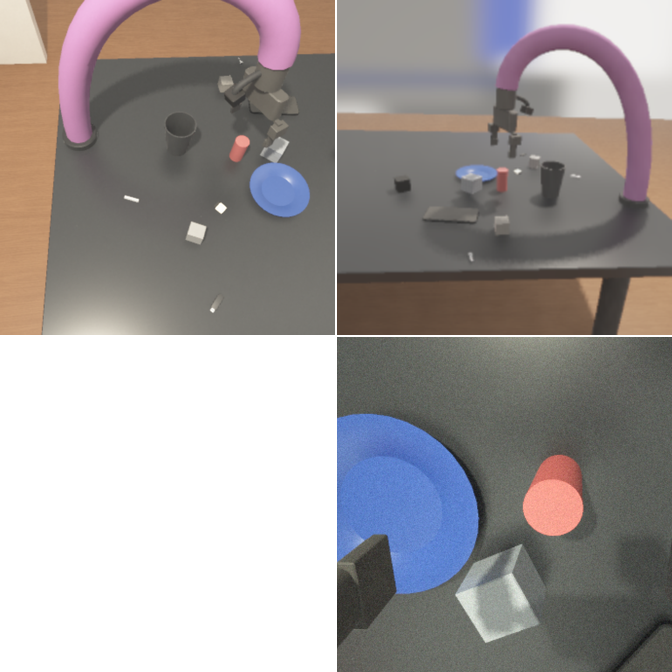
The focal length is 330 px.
Pick the farther one: the cylinder at (555, 497) or the block at (503, 594). -> block
Need depth of the plate at (384, 496) from the camera. Measure in centimeters. Leave out the unit. -> 28.6
How far is the point at (531, 392) from me, looking through this camera, in centimeters? Leave out the unit. -> 23.6
What's the camera depth reading for the point at (353, 394), in centimeters? Leave out the unit. -> 26.6
Need depth of the point at (584, 609) from the camera. Measure in centimeters. Leave out the unit. -> 28.9
Guess how far the point at (489, 542) is from the lens. Measure in centimeters. Leave out the unit. -> 28.5
Give me the direct distance from the cylinder at (555, 497) to the plate at (384, 496). Measure in centimeters. Leave out the unit. -> 16.0
